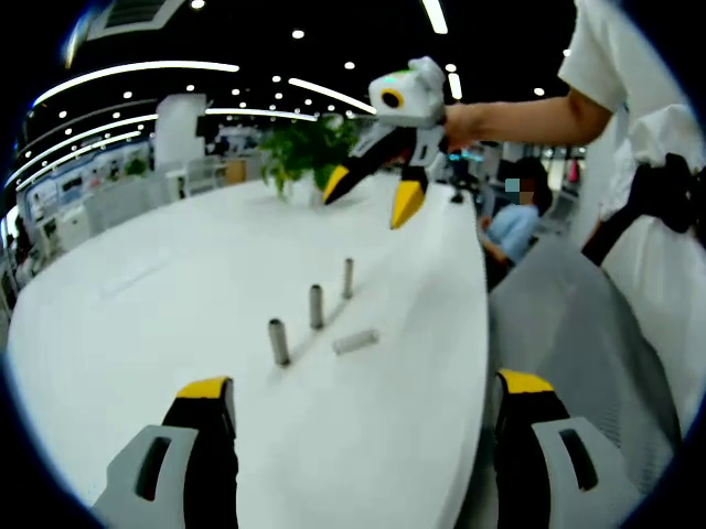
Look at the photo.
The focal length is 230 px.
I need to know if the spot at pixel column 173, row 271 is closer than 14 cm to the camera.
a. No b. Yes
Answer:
a
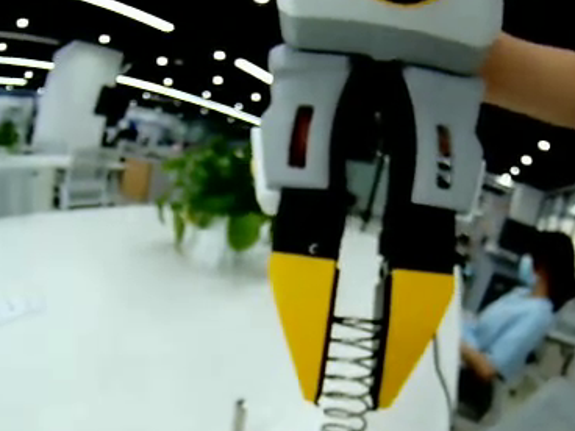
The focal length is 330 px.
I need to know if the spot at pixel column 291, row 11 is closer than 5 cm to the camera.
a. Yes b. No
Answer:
b
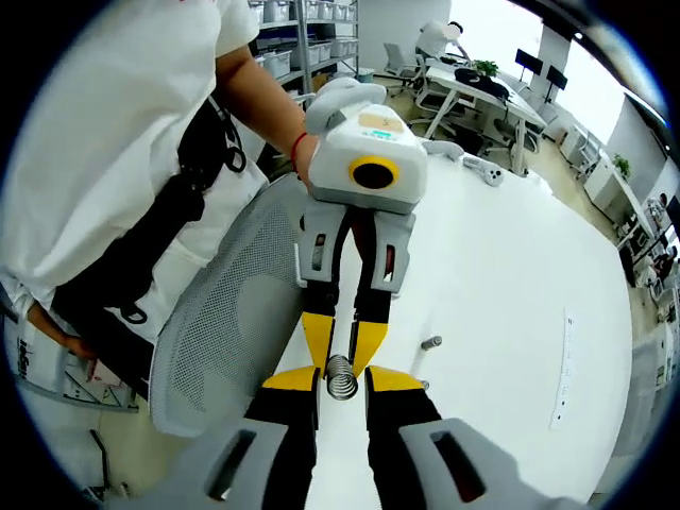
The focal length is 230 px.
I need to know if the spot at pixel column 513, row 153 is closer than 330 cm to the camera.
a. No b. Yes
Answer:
b
